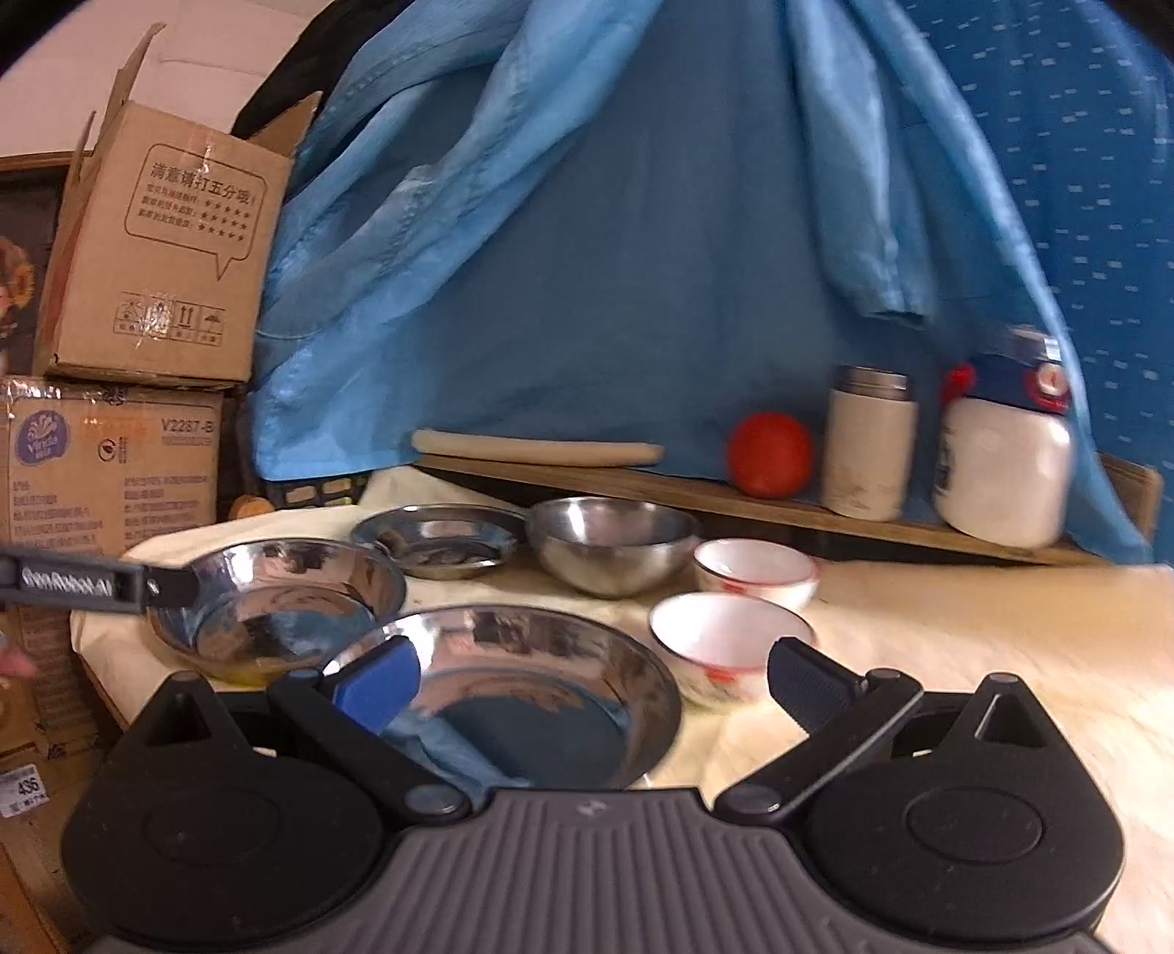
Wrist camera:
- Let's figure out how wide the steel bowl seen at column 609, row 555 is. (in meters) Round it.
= 0.11
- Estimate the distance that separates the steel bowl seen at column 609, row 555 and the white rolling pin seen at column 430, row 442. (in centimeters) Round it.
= 25
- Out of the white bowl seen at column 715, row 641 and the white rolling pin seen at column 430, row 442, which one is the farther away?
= white rolling pin
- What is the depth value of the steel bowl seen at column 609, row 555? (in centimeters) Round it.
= 34
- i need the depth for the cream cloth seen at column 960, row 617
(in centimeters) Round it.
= 32
